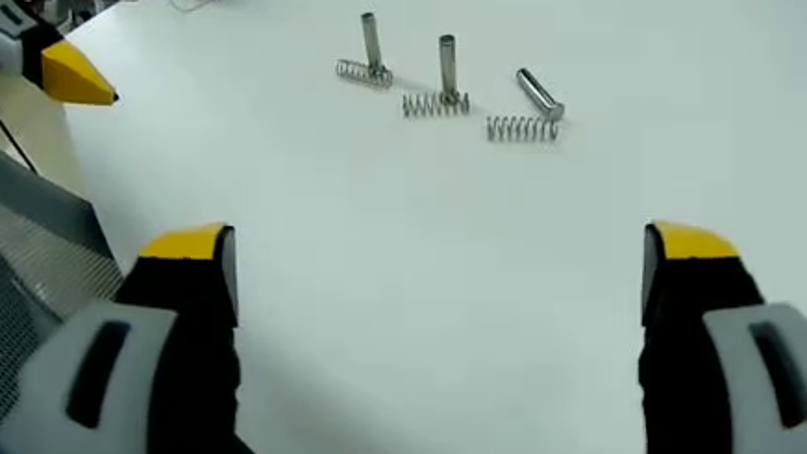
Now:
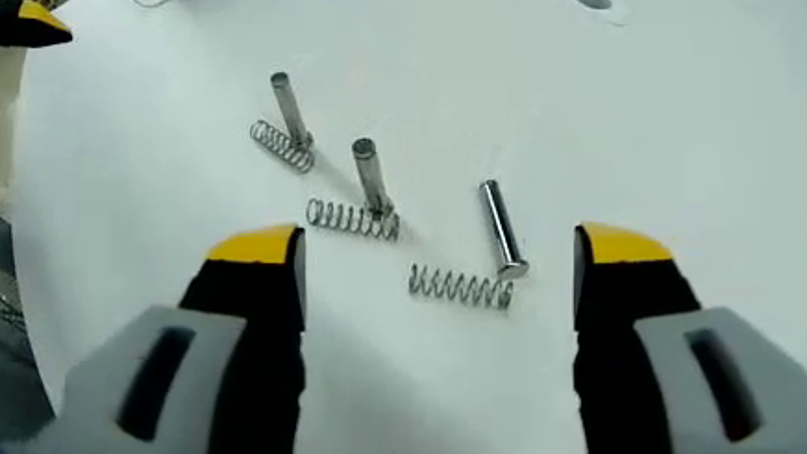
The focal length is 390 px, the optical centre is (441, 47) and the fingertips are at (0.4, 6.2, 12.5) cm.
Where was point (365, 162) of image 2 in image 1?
[447, 50]
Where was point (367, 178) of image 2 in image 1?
[445, 71]
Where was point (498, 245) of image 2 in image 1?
[540, 103]
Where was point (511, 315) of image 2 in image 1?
[559, 146]
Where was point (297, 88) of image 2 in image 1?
[377, 25]
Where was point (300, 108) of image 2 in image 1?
[379, 41]
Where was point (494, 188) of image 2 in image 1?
[526, 73]
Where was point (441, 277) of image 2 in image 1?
[508, 121]
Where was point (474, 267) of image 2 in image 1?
[528, 114]
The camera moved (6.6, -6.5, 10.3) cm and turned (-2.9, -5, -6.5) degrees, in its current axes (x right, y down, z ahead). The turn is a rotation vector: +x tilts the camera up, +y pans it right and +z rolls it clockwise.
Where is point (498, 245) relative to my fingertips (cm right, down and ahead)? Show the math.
Same point in image 1: (540, 103)
Lens distortion: too large to triangulate
Depth by eye: about 18.2 cm
Right of the camera: about 2.9 cm
Down from the camera: about 10.3 cm
From the fingertips = (right, down, depth) - fingertips = (2.9, 10.3, 18.2) - (0.4, 6.2, 12.5) = (2.5, 4.1, 5.7) cm
Between the fingers? no
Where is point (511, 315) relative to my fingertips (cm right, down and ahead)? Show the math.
Same point in image 1: (559, 146)
Lens distortion: too large to triangulate
Depth by eye: about 15.6 cm
Right of the camera: about 3.4 cm
Down from the camera: about 13.2 cm
From the fingertips = (right, down, depth) - fingertips = (3.4, 13.2, 15.6) - (0.4, 6.2, 12.5) = (3.0, 7.0, 3.1) cm
Between the fingers? no
